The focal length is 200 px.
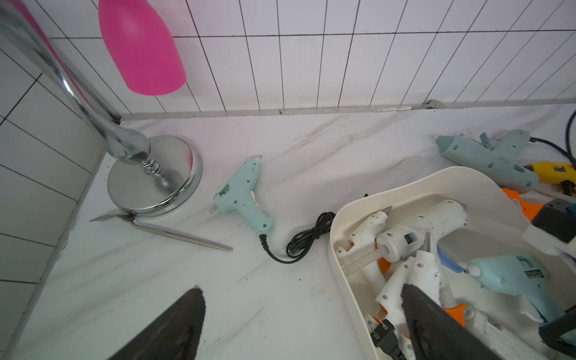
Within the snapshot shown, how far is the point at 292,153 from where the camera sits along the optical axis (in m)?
0.39

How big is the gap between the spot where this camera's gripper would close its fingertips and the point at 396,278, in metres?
0.19

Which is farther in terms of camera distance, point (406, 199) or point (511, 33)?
point (511, 33)

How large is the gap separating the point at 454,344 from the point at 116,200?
422mm

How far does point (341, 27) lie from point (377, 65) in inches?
4.20

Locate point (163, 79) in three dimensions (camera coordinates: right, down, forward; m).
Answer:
(-0.190, -0.135, 0.289)

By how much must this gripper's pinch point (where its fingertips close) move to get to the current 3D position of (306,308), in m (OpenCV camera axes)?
(0.014, 0.112, 0.178)

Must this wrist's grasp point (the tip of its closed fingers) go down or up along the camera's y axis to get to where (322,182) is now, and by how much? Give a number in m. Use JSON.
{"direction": "up", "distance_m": 0.047}

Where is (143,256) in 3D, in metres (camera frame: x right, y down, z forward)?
(-0.227, 0.106, 0.299)

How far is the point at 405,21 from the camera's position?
340 mm

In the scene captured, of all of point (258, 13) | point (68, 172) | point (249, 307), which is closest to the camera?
point (249, 307)

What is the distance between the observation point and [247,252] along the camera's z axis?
1.003 feet

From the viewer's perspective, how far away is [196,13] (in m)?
0.31

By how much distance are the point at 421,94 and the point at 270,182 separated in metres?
0.39

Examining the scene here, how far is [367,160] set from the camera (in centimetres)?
38.6

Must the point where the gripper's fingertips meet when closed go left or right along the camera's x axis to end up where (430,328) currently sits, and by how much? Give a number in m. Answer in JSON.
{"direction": "right", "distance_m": 0.048}

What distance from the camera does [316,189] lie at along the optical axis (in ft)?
1.17

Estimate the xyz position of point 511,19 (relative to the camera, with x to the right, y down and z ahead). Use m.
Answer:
(0.373, -0.262, 0.349)

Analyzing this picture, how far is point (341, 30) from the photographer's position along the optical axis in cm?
34.4

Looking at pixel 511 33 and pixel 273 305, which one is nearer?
pixel 273 305

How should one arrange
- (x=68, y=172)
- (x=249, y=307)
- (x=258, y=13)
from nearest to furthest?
1. (x=249, y=307)
2. (x=258, y=13)
3. (x=68, y=172)

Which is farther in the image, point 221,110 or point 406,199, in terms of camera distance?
point 221,110

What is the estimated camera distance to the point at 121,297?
0.902 ft

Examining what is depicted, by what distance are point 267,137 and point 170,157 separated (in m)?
0.18

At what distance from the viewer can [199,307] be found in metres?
0.09

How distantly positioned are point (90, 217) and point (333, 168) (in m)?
0.41

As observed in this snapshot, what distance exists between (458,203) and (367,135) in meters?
0.19
